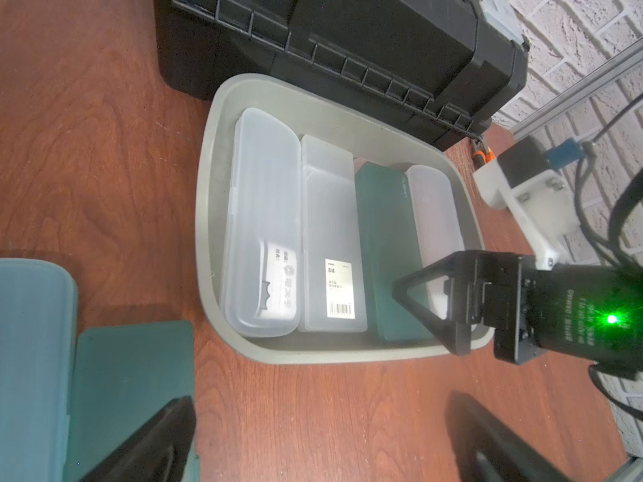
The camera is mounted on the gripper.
- How big is the gap between the gripper tips and the barcode label?
- 0.18 metres
- How big is the gap between the gripper tips and the blue-grey case seen at column 2, row 370?
- 0.20 metres
- How big is the gap between the gripper tips and the pinkish frosted case seen at column 432, row 211?
- 0.31 metres
- How big is the gap between the gripper tips and the storage box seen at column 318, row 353?
- 0.12 metres
